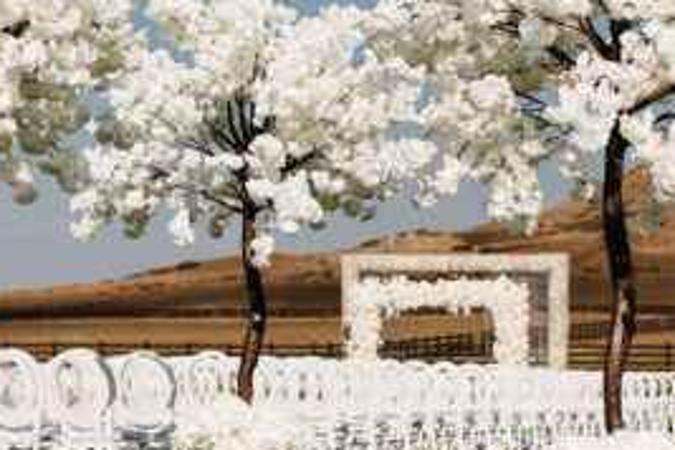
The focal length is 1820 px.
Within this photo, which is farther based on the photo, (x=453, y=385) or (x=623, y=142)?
(x=453, y=385)

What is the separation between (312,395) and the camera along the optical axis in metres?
19.4

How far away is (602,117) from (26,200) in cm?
375

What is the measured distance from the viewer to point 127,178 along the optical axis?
15827 millimetres

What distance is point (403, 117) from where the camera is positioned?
16444 mm

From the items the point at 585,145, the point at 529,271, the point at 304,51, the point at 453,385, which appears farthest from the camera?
the point at 529,271

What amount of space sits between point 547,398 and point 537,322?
11296 millimetres

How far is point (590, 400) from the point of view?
2640cm

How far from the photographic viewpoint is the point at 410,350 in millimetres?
56073

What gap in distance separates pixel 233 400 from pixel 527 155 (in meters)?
3.05

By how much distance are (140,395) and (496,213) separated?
534cm

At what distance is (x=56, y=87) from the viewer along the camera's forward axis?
1155 centimetres

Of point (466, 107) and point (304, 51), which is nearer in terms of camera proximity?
point (466, 107)

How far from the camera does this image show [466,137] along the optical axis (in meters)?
11.7

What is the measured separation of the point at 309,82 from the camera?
15.7 metres

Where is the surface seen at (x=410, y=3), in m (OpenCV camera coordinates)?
(0.49, -1.49, 12.19)

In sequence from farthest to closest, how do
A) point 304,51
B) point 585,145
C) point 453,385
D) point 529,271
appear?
point 529,271 → point 453,385 → point 304,51 → point 585,145

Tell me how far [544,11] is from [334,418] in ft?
28.7

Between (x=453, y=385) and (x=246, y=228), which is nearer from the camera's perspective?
(x=246, y=228)

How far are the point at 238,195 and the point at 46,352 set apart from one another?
52.6 m

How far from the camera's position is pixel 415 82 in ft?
39.7

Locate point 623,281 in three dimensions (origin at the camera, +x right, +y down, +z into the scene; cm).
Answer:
(178, 35, 1142)

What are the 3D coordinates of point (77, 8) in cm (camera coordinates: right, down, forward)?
(-162, -135, 1128)
